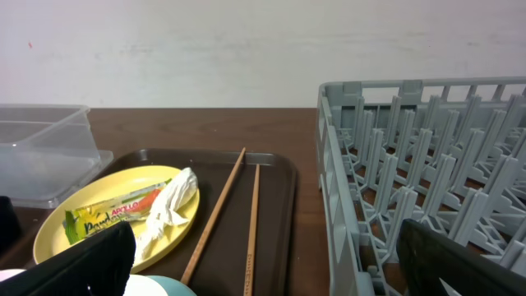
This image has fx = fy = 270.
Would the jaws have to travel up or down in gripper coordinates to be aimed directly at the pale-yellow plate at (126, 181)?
You'd move down.
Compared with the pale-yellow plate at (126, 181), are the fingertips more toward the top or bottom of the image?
The fingertips are nearer the bottom of the image than the pale-yellow plate at (126, 181).
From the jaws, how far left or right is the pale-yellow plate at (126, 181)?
Around 19.4 cm left.
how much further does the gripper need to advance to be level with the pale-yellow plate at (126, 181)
Something like 25.5 cm.
